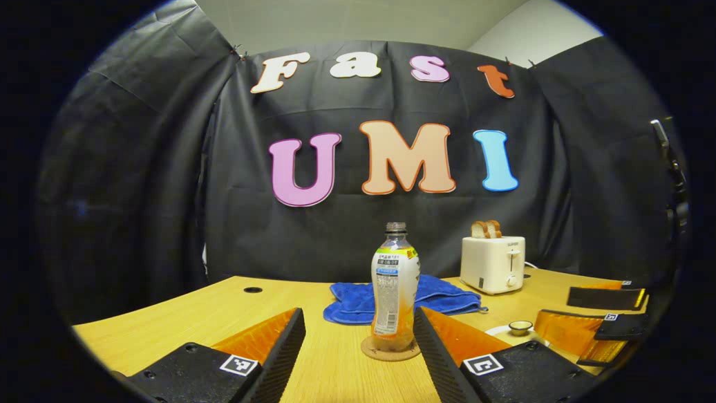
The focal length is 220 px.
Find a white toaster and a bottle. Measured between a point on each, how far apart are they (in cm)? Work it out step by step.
White toaster: pixel (494, 256), depth ≈ 46.6 cm
Bottle: pixel (396, 257), depth ≈ 24.6 cm
Difference across the image ≈ 29.6 cm
Depth difference = 46.6 - 24.6 = 22.0 cm
Distance = sqrt(difference across the image^2 + depth difference^2) = sqrt(29.6^2 + 22.0^2) = 36.9 cm
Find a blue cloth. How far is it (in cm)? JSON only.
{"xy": [441, 297], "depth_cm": 40.8}
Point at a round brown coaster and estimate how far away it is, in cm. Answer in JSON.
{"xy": [377, 354], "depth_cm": 23.6}
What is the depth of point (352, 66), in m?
0.841
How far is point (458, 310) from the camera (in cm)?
37.0
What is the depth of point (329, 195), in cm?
76.4
